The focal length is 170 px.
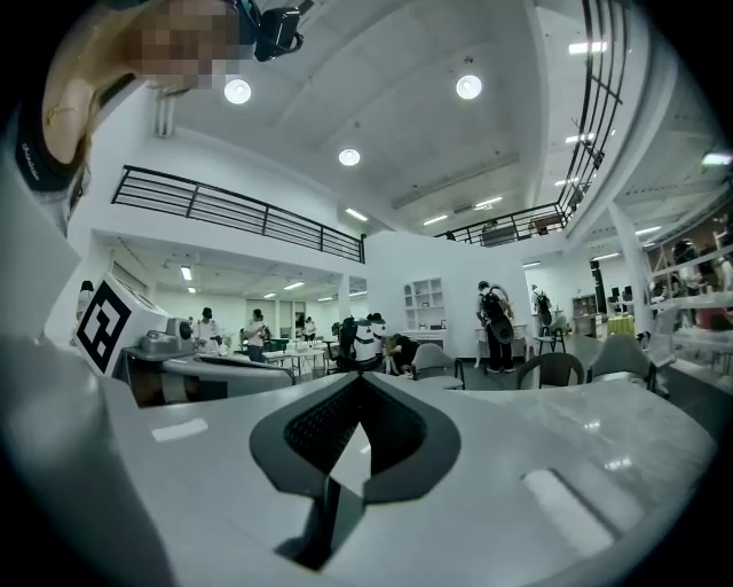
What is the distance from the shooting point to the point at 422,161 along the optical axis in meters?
4.597

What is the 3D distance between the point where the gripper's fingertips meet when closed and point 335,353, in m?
3.108

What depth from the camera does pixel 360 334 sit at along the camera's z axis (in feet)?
10.956

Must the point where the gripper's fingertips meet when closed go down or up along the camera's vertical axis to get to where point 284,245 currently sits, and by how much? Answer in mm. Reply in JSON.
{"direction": "up", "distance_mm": 913}

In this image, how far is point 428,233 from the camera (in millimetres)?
8154

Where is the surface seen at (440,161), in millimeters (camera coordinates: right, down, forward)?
(2475, -4032, 4521)

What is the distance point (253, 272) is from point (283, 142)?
3380 millimetres

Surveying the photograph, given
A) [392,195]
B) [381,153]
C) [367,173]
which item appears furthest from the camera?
[392,195]

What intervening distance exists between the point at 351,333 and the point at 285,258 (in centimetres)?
196.7

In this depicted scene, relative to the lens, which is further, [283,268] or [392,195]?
[392,195]

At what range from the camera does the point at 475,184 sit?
5117 millimetres

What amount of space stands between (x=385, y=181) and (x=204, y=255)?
5768 mm

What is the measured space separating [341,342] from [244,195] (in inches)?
136.95

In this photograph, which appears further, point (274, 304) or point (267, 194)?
point (274, 304)

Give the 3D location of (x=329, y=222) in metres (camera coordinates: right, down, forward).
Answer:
(-0.928, -1.799, 4.605)

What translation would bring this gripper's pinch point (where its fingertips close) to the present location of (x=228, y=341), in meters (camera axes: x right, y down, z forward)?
(-1.299, 0.468, 1.294)

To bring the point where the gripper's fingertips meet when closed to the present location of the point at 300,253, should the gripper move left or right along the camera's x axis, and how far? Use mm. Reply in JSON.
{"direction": "left", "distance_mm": 1336}

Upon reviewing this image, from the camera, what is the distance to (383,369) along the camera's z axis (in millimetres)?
3255

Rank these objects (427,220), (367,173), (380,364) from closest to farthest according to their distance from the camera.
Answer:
(380,364) < (367,173) < (427,220)

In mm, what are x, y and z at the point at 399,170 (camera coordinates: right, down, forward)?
(1205, -3876, 5019)

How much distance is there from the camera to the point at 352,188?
17.018 feet

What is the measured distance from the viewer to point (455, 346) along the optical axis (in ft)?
10.211

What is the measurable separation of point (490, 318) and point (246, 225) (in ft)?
15.652

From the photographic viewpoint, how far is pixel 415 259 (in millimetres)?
3972

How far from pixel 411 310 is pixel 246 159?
16.828ft

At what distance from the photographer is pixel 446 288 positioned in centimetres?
343.6

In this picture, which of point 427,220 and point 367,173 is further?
point 427,220
